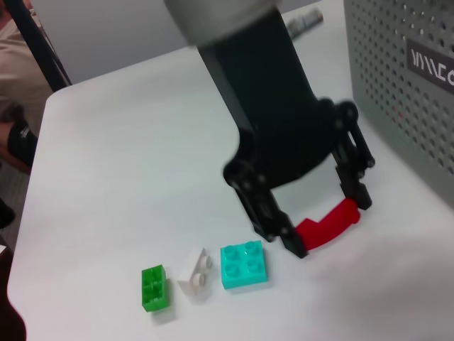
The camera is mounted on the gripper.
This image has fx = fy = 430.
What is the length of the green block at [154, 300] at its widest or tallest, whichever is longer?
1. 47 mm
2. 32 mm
2.
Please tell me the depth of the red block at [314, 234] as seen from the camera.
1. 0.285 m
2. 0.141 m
1.
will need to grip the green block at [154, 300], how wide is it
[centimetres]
1.8 cm
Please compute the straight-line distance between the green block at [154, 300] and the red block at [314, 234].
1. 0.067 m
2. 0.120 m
2.
